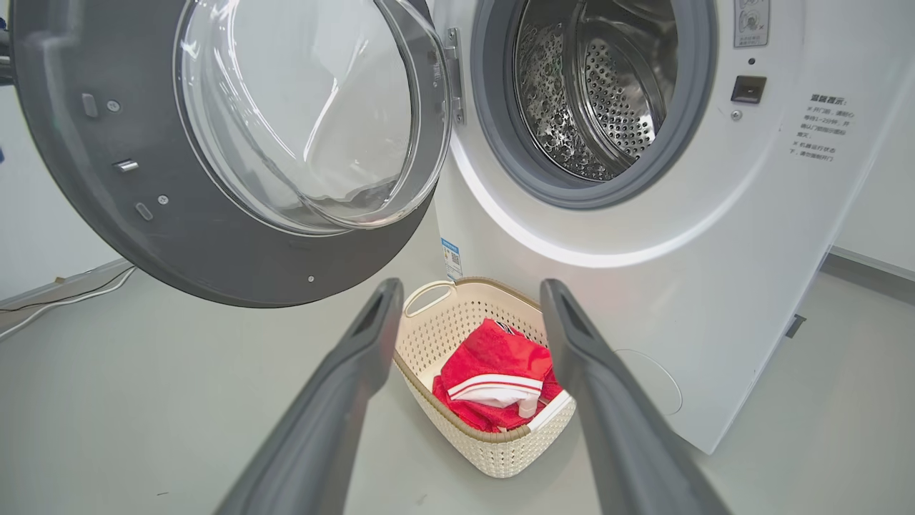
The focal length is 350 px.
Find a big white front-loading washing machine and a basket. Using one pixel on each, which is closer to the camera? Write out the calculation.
Big white front-loading washing machine: at (646, 133), depth ≈ 37.3 cm
Basket: at (437, 326), depth ≈ 58.7 cm
Comparison: 37.3 < 58.7
Answer: big white front-loading washing machine
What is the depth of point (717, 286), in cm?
34.8
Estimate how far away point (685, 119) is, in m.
0.320
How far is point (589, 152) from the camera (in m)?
0.429
